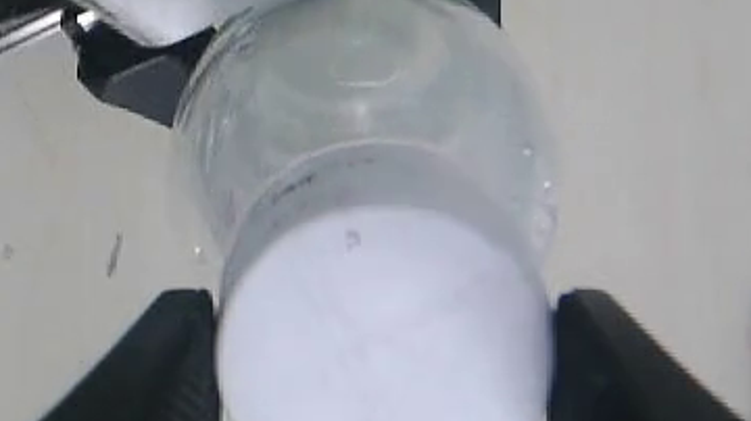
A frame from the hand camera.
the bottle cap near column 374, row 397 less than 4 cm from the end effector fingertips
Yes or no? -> Yes
